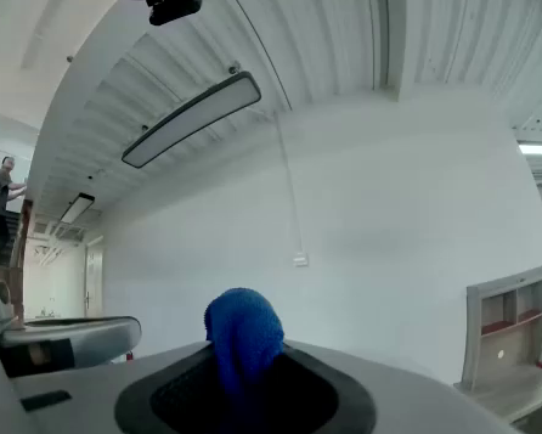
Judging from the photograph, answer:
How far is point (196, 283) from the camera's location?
4.326ft

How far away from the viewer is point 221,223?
137.7cm

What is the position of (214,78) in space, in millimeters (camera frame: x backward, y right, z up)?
(-1138, -364, 995)

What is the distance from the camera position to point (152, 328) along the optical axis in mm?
1367

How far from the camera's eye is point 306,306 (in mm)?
1007

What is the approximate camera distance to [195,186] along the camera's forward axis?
5.209ft

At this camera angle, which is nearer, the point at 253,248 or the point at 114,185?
the point at 253,248

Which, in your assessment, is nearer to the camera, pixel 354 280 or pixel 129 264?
pixel 354 280

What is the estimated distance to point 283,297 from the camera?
1.07 meters

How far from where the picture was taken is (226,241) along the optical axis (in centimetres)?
132.1

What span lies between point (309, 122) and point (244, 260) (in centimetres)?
113.3

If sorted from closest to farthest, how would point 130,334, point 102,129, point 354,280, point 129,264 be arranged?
point 130,334
point 354,280
point 102,129
point 129,264

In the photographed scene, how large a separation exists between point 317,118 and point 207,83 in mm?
838

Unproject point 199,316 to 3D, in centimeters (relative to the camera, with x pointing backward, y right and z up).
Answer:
(-122.6, -54.8, -77.3)

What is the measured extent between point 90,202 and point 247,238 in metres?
1.89

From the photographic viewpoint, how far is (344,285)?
0.97m

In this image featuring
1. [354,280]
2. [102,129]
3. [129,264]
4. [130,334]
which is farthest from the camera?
[129,264]

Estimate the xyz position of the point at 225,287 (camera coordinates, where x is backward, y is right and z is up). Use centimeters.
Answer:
(-122.2, -32.3, -50.4)

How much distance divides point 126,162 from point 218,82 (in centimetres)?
92.1

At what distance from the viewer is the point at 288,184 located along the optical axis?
1.27m

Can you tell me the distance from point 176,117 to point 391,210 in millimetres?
1376

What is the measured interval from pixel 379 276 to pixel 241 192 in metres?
1.08
